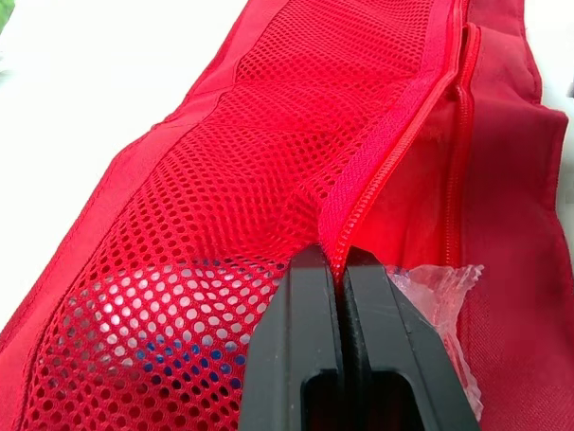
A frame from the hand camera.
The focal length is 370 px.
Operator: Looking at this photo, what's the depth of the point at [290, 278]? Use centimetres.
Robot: 7.3 cm.
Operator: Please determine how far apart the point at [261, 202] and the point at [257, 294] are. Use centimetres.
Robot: 3.2 cm.
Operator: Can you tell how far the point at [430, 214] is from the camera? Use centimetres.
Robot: 14.1 cm.
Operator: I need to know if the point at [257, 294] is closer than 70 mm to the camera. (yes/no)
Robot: No.
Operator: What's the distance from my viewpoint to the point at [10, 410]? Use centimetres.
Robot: 9.5 cm.
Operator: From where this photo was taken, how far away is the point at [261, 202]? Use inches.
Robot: 4.7 in.
